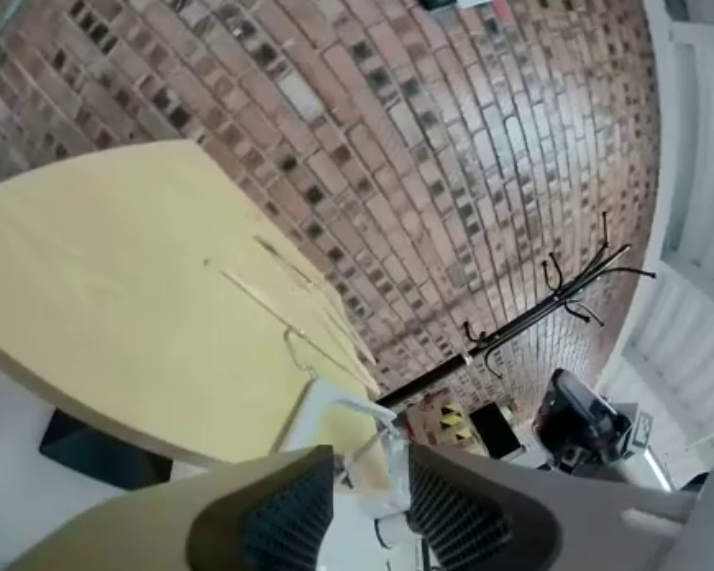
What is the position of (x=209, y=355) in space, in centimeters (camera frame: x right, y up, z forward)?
(-15.1, -6.7, 22.7)

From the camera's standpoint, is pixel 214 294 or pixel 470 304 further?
pixel 470 304

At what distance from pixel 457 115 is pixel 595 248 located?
101.3cm

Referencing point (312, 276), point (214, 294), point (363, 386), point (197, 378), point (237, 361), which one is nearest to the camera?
point (197, 378)

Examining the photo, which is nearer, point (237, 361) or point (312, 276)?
point (237, 361)

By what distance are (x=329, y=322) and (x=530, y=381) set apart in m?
1.892

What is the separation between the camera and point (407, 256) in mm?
807

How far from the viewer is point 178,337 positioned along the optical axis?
0.681 feet

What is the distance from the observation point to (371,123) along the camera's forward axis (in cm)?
58.0

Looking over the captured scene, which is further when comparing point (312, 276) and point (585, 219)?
point (585, 219)

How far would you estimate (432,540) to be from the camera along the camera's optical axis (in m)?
0.062

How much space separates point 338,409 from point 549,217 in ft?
3.317

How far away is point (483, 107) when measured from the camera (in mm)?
583

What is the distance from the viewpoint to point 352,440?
342mm

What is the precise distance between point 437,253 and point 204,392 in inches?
30.56

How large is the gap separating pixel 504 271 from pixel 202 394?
1.045 metres

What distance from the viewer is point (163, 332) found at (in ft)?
0.644

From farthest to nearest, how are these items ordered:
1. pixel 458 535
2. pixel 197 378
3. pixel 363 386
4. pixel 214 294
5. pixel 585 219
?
pixel 585 219 → pixel 363 386 → pixel 214 294 → pixel 197 378 → pixel 458 535

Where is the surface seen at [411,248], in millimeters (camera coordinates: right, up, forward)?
(173, 121, 791)

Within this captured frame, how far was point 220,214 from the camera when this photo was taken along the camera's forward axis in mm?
440

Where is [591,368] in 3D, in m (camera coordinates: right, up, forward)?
(2.475, -0.797, 1.878)

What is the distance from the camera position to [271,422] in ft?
0.770

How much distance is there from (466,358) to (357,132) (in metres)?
0.730
